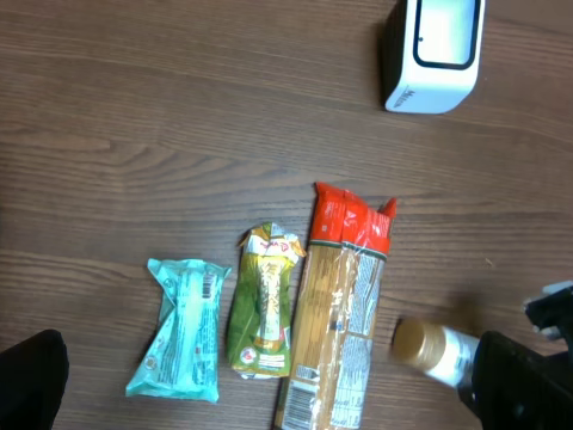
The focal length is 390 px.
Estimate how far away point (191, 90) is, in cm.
42.7
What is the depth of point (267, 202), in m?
0.417
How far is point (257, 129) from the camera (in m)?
0.431
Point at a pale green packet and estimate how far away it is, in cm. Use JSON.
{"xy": [176, 374], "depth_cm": 33.9}
